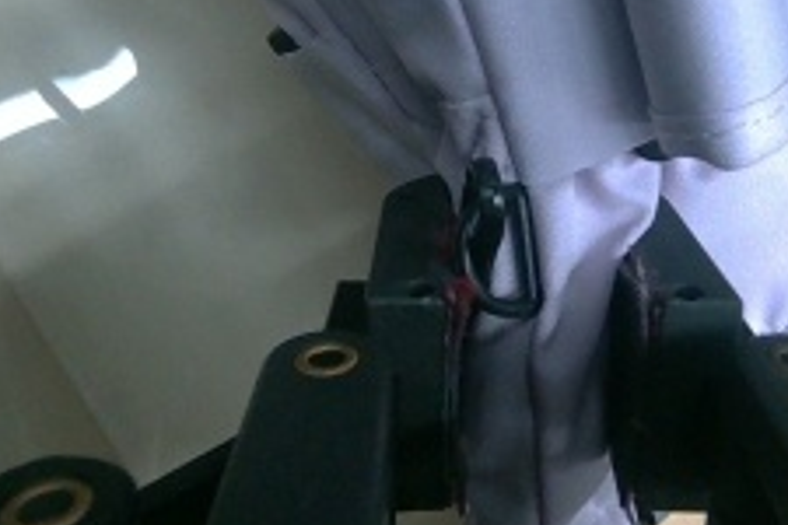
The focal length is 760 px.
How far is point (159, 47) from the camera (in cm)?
17.5
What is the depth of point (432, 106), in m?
0.09
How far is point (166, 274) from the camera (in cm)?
16.6
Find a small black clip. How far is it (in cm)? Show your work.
Position in the image: (495, 204)
Edge pixels: (487, 158), (505, 318)
Size in the image = √((505 - 487)² + (318 - 158)²) = 161 px
Actual size ≈ 1.8 cm
Depth = focal length × actual size / size in the image = 760 × 1.8 / 161 = 8.5 cm
